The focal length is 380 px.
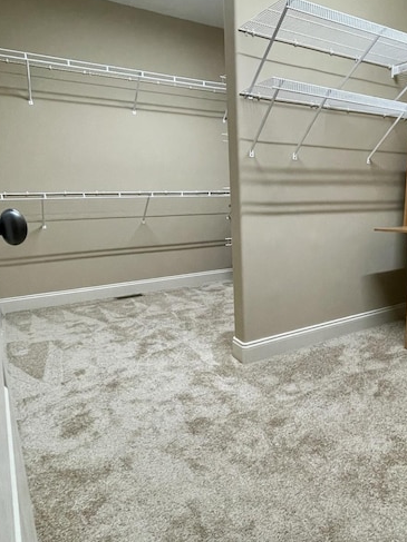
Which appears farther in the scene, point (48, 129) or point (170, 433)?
point (48, 129)

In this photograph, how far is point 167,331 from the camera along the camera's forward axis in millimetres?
2679

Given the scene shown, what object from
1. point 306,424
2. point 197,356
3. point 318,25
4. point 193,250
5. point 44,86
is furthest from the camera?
point 193,250

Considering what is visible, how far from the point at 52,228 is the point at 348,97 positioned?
254 cm

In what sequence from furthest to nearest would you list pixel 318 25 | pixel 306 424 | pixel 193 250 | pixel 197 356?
pixel 193 250 → pixel 197 356 → pixel 318 25 → pixel 306 424

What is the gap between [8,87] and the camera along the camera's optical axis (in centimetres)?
311

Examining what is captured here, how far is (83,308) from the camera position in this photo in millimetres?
3293

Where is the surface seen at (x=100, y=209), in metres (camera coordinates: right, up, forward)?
(-0.86, 0.52, 3.50)

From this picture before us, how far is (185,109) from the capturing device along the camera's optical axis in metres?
3.67

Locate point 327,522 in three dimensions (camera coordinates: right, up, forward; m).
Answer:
(0.36, -0.73, 1.01)

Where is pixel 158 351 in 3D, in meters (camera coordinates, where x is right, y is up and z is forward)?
(-0.25, -0.50, 2.35)

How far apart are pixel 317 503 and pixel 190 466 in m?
0.45

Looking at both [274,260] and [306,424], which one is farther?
[274,260]

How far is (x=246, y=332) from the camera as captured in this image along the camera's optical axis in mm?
2053

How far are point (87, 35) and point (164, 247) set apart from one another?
1.81 metres

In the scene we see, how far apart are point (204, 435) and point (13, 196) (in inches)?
94.1

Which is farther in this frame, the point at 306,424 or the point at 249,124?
the point at 249,124

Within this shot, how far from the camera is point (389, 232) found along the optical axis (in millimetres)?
2211

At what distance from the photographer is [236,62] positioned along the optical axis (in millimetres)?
1885

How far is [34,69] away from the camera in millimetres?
3132

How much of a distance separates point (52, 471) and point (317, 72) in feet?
7.39

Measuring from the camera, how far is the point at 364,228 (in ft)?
7.62

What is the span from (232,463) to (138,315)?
1888mm
